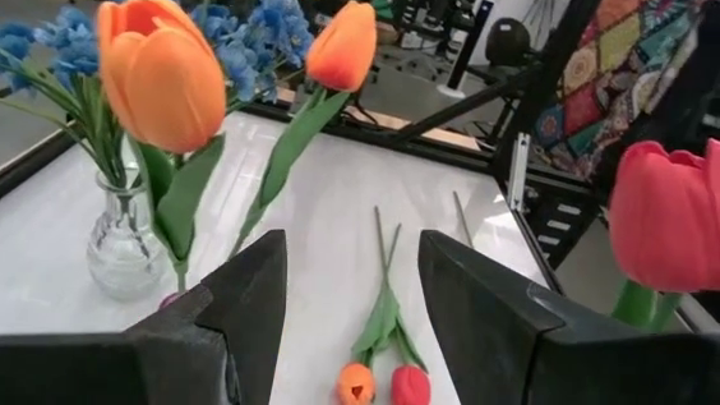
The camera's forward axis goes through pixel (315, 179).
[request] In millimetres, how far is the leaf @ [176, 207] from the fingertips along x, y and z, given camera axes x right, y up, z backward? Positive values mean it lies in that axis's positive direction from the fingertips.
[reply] [-65, 8, -54]
